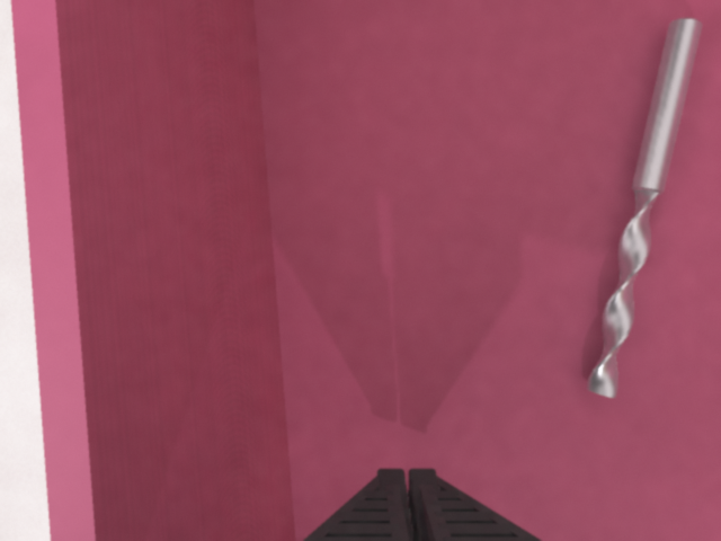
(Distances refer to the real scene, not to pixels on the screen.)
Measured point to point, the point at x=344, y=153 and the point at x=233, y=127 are 2.8 centimeters apart.
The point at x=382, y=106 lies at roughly 14.3 centimeters from the camera.
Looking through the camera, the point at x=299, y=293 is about 15.0 centimeters away.
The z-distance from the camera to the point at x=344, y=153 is 14.6 centimeters.
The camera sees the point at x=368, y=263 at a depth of 14.5 centimeters.
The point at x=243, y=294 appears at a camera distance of 13.3 centimeters.
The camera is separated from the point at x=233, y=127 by 13.5 centimeters.
